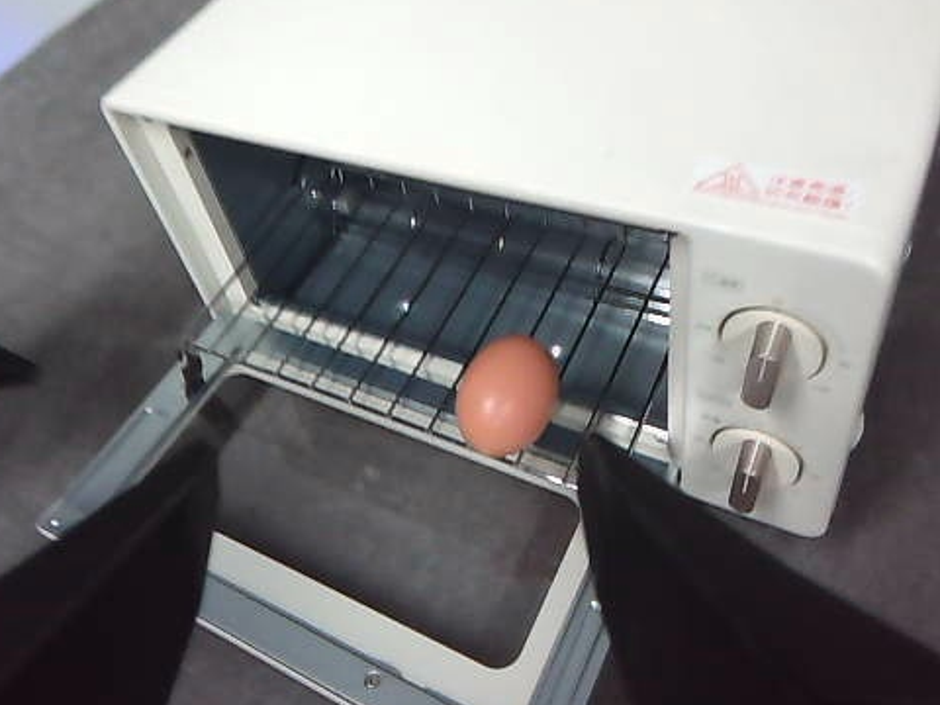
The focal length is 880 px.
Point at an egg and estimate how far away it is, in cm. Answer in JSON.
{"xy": [508, 392], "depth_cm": 39.9}
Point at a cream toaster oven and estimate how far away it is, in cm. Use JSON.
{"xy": [635, 147], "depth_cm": 34.1}
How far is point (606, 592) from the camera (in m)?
0.11
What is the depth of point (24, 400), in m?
0.59
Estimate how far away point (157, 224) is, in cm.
69.5
